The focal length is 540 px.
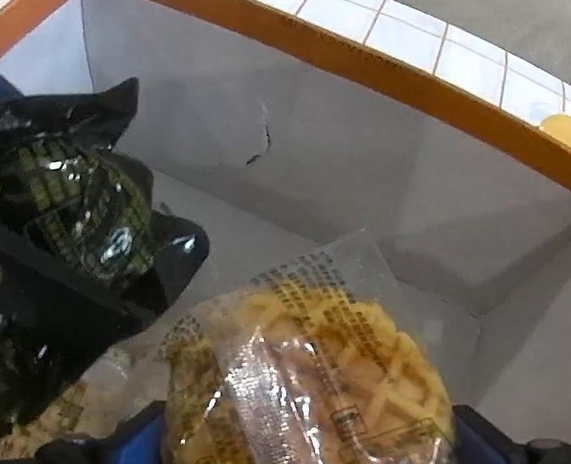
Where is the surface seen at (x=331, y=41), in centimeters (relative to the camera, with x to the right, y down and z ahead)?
(1.4, -6.0, 16.7)

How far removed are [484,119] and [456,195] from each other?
0.037 m

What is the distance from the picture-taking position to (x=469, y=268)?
0.222m

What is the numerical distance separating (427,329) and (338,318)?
119 mm

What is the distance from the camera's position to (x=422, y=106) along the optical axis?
172 millimetres

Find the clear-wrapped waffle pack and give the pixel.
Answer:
[313,412]

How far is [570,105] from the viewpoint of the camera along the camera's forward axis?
35.9 centimetres

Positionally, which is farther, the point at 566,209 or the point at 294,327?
the point at 566,209

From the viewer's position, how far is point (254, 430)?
0.113 m

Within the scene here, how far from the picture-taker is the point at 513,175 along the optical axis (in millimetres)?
175

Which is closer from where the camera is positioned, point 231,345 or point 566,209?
point 231,345

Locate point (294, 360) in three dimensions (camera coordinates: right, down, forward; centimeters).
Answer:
(0.2, 3.0, 12.5)

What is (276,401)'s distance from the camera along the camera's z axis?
0.118m

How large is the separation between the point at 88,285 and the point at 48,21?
0.123 metres

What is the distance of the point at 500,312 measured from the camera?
227 mm

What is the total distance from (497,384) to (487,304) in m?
0.048

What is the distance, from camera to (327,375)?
0.403 feet

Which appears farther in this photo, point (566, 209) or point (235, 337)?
point (566, 209)
